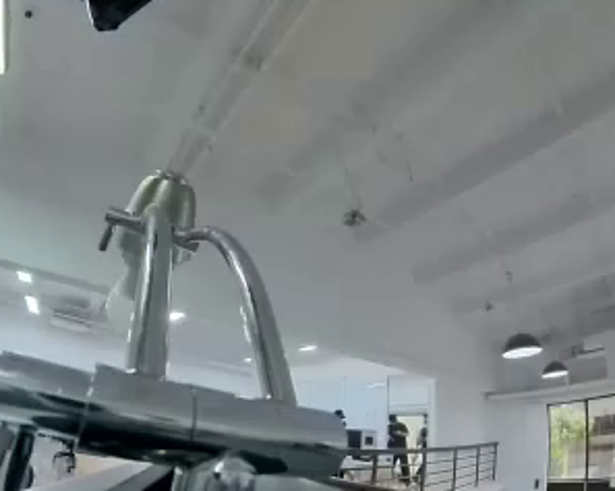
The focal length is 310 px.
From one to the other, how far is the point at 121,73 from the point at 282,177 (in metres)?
1.948

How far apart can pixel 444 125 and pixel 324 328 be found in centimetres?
252.3

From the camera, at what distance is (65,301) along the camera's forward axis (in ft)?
13.437

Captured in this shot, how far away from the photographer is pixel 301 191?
3681 millimetres

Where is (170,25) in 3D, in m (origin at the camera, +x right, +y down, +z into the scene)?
(-0.782, -1.550, 1.853)

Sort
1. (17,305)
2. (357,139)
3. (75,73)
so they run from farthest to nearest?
1. (17,305)
2. (357,139)
3. (75,73)

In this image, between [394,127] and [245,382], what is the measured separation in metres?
5.373

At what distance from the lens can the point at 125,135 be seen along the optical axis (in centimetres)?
253.1

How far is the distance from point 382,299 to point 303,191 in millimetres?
2172

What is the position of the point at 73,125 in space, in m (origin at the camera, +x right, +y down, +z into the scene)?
(-1.991, -1.221, 2.279)

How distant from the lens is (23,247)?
72.11 inches

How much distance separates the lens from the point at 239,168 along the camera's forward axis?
334.3 cm

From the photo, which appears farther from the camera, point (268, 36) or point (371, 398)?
point (371, 398)

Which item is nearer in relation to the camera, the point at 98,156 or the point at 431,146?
the point at 98,156

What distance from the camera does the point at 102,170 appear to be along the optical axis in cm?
255.9

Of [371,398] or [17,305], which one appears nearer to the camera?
[17,305]

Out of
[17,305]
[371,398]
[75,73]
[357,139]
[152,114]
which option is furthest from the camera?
[371,398]

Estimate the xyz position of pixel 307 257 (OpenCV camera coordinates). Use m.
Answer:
(0.003, 0.152, 4.050)

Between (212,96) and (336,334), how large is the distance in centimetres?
304.9

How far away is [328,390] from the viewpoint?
18.863 feet

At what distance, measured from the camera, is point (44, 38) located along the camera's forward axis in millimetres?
1577

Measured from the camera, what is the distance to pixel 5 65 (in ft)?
3.876

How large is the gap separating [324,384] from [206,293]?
3818 millimetres
